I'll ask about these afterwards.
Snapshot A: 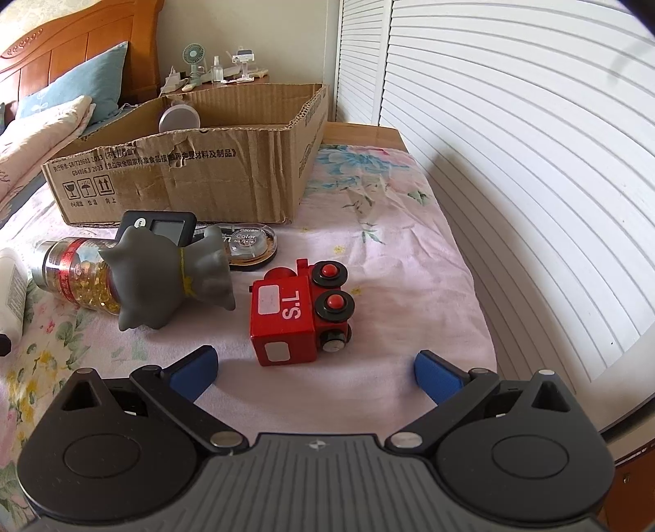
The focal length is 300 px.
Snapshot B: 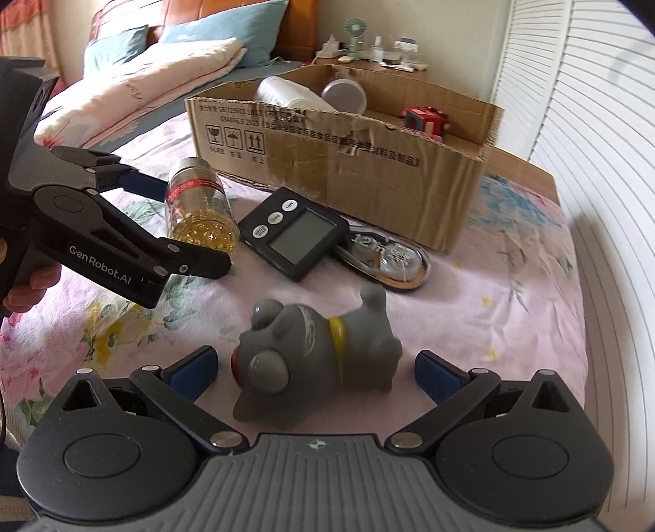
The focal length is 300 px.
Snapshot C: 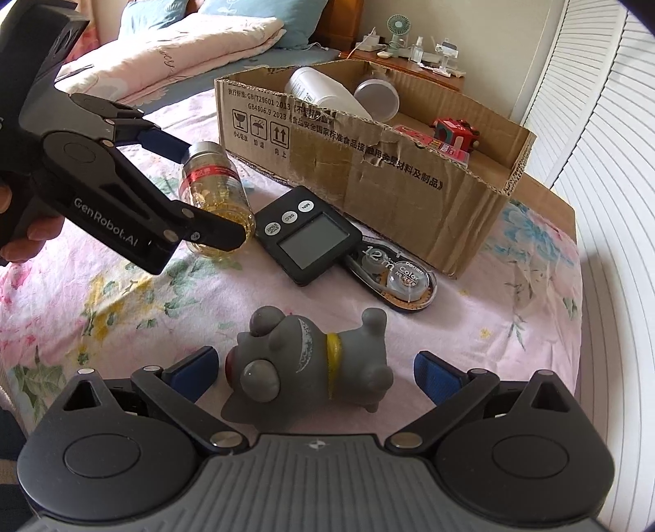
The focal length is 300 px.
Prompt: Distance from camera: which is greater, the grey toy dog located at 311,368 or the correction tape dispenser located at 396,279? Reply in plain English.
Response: Ranking the grey toy dog located at 311,368 and the correction tape dispenser located at 396,279 by depth, the farther comes out as the correction tape dispenser.

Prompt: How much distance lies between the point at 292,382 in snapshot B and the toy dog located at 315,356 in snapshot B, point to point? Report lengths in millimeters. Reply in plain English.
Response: The 3D distance between the point at 292,382 in snapshot B and the toy dog located at 315,356 in snapshot B comes to 13 millimetres.

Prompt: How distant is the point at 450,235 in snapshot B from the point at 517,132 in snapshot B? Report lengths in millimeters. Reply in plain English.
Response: The distance separating the point at 517,132 in snapshot B and the point at 450,235 in snapshot B is roughly 882 millimetres.

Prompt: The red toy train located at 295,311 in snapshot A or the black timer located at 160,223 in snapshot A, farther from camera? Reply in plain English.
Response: For the red toy train located at 295,311 in snapshot A versus the black timer located at 160,223 in snapshot A, the deeper object is the black timer.

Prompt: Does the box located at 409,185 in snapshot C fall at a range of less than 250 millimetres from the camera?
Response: Yes.

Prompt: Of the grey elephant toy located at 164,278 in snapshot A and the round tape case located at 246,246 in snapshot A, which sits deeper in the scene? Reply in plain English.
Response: Ranking the grey elephant toy located at 164,278 in snapshot A and the round tape case located at 246,246 in snapshot A by depth, the farther comes out as the round tape case.

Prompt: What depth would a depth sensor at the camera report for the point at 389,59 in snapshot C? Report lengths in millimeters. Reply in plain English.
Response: The z-distance from the camera to the point at 389,59 in snapshot C is 932 millimetres.

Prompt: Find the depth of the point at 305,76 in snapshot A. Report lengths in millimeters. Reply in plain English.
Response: As far as I can tell, the point at 305,76 in snapshot A is 1254 millimetres from the camera.

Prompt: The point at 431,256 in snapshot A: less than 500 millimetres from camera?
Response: Yes.

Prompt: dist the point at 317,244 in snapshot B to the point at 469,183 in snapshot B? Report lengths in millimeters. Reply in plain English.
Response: The direct distance between the point at 317,244 in snapshot B and the point at 469,183 in snapshot B works out to 98 millimetres.

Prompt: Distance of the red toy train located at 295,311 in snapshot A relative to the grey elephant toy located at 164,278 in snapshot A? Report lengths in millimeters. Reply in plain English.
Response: In the real scene, the grey elephant toy located at 164,278 in snapshot A and the red toy train located at 295,311 in snapshot A are separated by 69 millimetres, point to point.

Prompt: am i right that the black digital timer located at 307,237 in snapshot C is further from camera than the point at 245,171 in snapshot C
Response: No.

